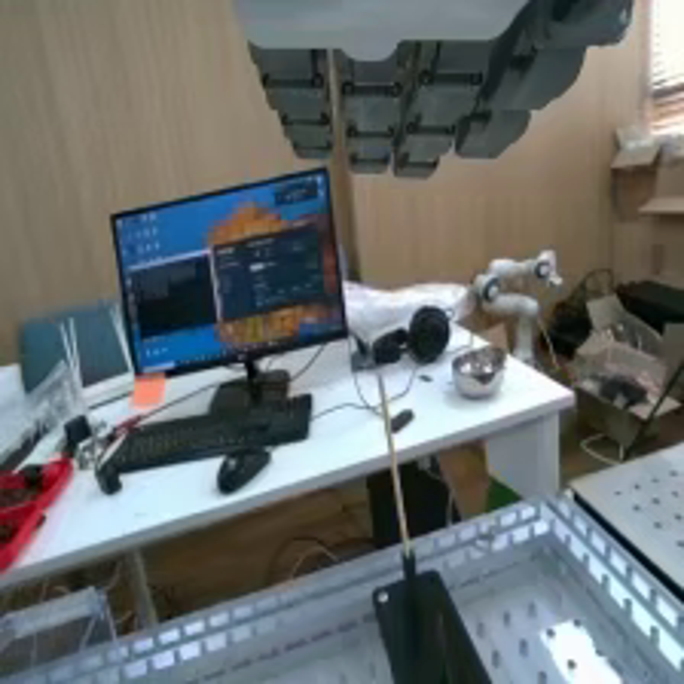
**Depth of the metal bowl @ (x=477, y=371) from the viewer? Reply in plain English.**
The metal bowl @ (x=477, y=371) sits about 0.87m away.

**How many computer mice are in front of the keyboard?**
One.

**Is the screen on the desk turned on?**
Yes, the screen is turned on.

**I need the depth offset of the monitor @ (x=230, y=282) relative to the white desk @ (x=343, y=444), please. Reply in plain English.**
0.23m farther.

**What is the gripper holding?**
Nothing.

